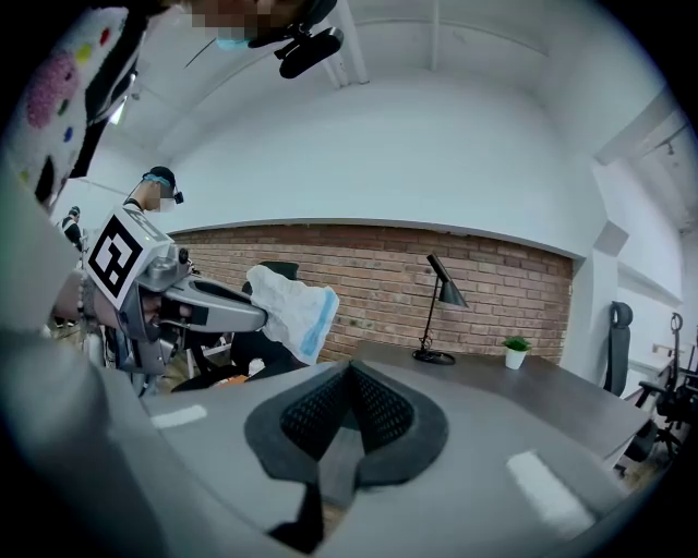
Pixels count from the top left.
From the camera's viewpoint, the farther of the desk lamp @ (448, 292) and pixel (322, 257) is pixel (322, 257).
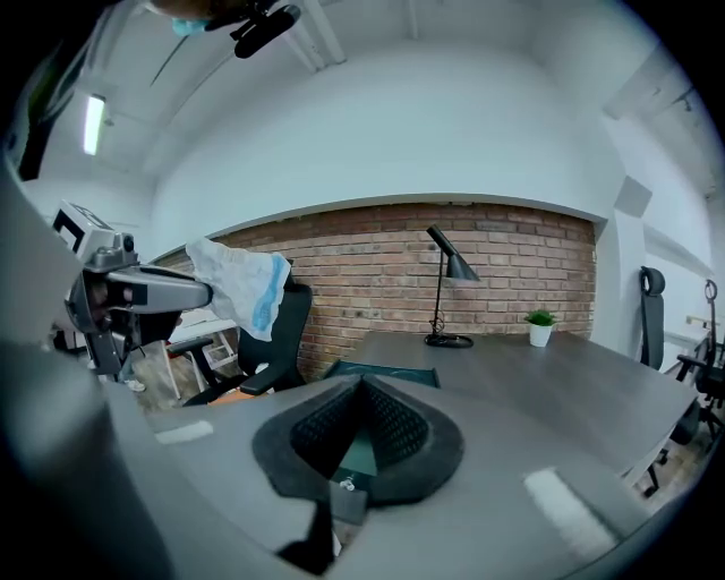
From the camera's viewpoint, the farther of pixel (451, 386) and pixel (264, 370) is pixel (264, 370).
